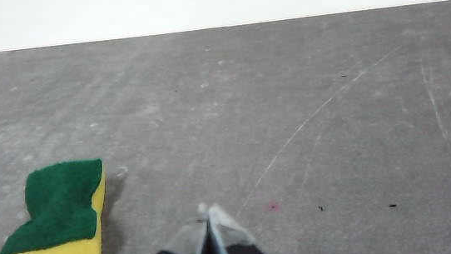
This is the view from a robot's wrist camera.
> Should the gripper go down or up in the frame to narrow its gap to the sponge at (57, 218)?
down
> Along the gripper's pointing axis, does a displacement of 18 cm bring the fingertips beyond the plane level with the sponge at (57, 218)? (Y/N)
Y
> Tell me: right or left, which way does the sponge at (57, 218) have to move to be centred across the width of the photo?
right
